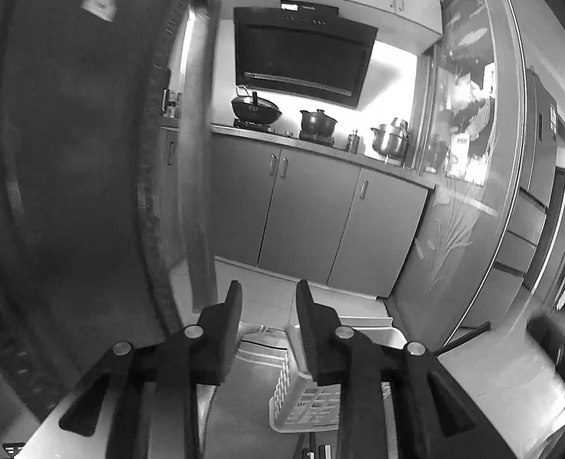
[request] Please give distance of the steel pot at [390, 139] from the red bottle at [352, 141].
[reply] Looks like 27 centimeters.
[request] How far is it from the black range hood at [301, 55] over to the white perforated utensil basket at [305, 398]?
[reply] Approximately 166 centimeters.
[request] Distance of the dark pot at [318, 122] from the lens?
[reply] Somewhere near 130 centimeters.
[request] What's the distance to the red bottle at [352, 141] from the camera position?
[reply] Approximately 151 centimeters.
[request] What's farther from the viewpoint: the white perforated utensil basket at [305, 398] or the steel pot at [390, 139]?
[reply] The steel pot is farther.
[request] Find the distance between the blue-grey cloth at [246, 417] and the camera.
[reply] Around 25 centimeters.
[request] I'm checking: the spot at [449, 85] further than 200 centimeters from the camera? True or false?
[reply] False.
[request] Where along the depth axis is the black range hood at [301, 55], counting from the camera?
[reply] Around 124 centimeters.
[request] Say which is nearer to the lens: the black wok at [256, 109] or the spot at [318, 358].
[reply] Should be the spot at [318, 358].
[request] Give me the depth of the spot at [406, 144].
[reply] Looks like 143 centimeters.
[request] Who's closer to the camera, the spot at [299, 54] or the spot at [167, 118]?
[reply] It's the spot at [167, 118].
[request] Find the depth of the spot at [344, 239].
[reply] Looks like 128 centimeters.
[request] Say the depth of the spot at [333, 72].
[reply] It's 130 centimeters away.
